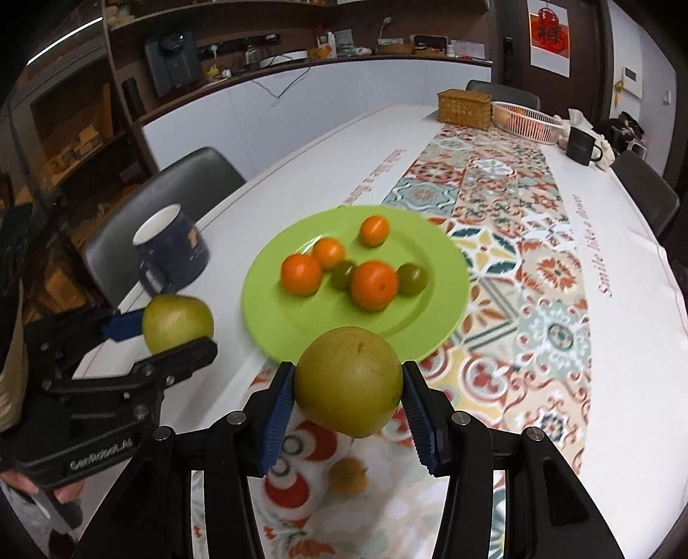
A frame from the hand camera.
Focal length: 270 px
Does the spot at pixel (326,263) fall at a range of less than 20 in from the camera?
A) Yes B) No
A
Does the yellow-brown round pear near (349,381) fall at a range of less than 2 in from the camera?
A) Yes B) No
B
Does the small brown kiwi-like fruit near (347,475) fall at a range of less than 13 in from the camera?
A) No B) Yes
B
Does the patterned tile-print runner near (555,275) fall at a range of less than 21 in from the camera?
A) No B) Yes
B
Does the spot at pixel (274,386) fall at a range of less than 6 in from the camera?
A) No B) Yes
B
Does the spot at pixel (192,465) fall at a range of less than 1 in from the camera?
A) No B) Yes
A
